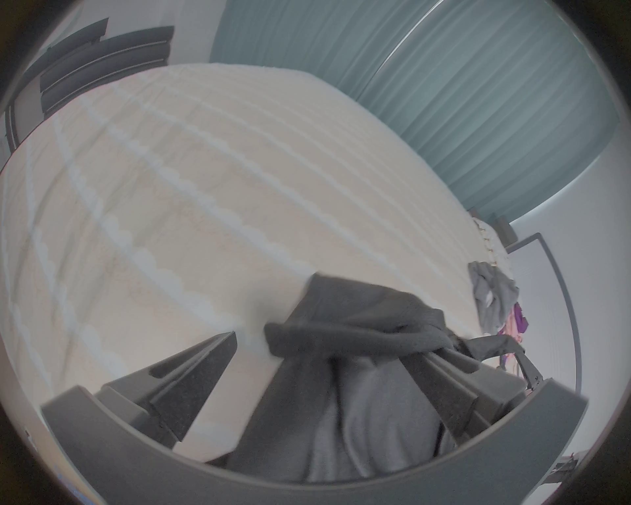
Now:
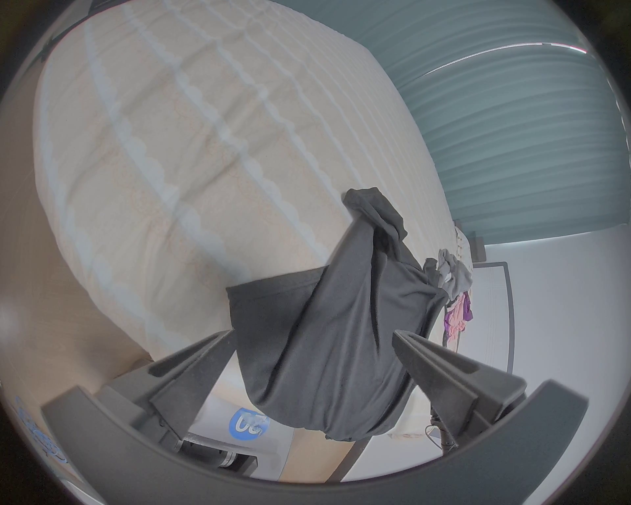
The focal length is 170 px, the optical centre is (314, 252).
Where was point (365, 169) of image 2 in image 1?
[296, 231]
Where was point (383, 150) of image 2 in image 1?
[338, 176]
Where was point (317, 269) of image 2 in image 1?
[208, 456]
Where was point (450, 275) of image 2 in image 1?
[490, 295]
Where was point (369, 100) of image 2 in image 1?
[307, 119]
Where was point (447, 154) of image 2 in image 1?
[435, 144]
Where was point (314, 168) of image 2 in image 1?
[169, 294]
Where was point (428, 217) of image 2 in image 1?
[440, 234]
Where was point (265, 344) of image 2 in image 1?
out of view
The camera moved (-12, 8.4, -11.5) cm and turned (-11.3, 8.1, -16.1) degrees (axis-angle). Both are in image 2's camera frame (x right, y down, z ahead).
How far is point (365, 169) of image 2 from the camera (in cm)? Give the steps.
Same point in image 1: (296, 231)
Lens distortion: too large to triangulate
Estimated depth: about 27.7 cm
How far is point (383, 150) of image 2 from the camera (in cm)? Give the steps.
Same point in image 1: (338, 176)
Lens distortion: too large to triangulate
Estimated depth: about 34.8 cm
